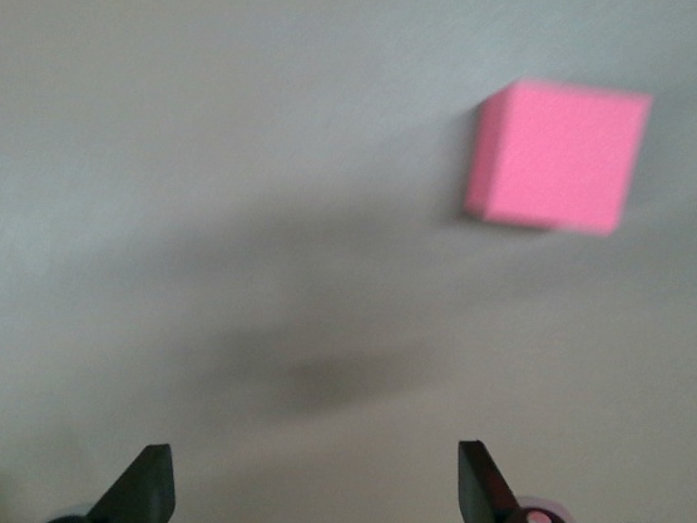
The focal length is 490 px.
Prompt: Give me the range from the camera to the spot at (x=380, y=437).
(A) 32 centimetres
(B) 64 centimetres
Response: A

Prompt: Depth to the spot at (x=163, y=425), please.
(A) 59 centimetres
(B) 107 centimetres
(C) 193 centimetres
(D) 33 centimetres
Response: D

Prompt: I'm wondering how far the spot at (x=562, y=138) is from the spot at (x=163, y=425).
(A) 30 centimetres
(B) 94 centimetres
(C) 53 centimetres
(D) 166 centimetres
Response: A

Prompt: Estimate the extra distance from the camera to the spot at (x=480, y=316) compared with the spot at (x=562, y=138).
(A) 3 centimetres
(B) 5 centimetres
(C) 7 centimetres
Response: C

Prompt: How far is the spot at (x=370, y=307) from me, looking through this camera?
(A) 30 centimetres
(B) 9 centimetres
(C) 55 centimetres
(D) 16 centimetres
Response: A

